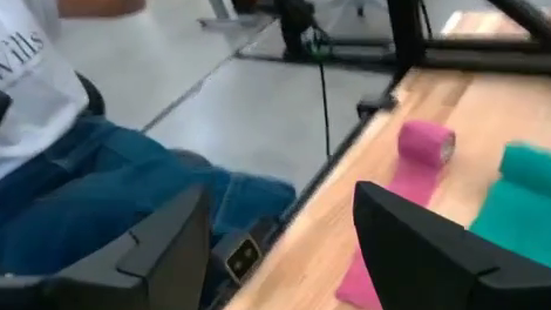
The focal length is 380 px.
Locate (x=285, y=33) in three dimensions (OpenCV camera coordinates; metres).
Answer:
(0.019, -0.250, 0.774)

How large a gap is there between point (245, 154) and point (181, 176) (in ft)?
4.268

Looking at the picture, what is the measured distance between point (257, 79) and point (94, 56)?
251.7 centimetres

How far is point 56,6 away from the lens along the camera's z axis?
649 millimetres

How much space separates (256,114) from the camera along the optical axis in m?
2.083

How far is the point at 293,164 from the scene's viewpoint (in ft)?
5.509

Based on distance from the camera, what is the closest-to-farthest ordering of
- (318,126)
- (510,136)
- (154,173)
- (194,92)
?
(510,136) < (154,173) < (318,126) < (194,92)

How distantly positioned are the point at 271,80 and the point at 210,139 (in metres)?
0.557

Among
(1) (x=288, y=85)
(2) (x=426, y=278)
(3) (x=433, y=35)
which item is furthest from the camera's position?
(1) (x=288, y=85)

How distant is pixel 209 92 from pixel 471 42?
6.586 feet

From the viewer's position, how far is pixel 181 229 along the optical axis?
73 millimetres

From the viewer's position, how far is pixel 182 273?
74 millimetres

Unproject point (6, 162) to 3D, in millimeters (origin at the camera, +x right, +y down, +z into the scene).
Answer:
(-473, 14, 627)

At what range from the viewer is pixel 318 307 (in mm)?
398

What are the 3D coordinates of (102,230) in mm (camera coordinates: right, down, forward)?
(-246, 107, 523)

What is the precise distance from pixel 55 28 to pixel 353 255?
2.138 feet

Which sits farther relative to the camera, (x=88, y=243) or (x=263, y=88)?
(x=263, y=88)

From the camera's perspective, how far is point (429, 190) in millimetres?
462

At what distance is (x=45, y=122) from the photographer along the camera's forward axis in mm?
669

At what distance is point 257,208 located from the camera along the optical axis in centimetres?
55.4

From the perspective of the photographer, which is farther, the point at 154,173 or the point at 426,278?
the point at 154,173

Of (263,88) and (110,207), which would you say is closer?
(110,207)

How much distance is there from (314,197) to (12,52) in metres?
0.553
